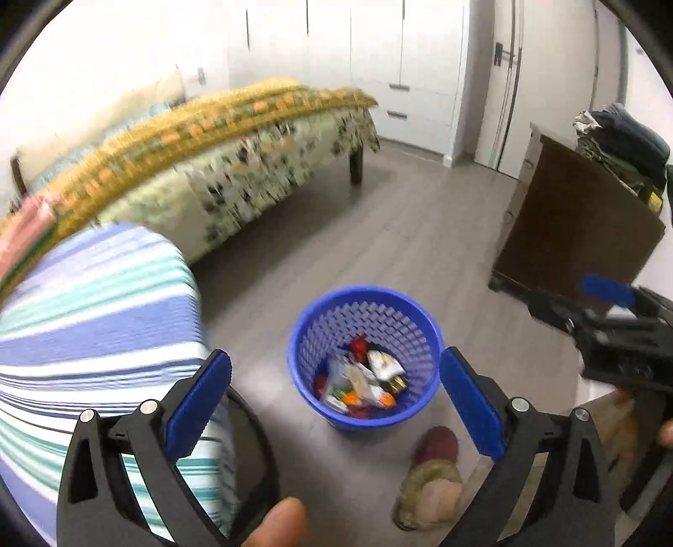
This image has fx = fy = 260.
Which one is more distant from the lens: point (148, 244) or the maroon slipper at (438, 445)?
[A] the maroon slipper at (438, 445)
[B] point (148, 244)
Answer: A
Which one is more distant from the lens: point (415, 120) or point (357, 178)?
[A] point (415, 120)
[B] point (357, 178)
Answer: A
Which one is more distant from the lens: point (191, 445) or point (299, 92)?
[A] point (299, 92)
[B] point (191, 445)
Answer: A
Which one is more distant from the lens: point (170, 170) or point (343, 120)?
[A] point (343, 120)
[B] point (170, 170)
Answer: A
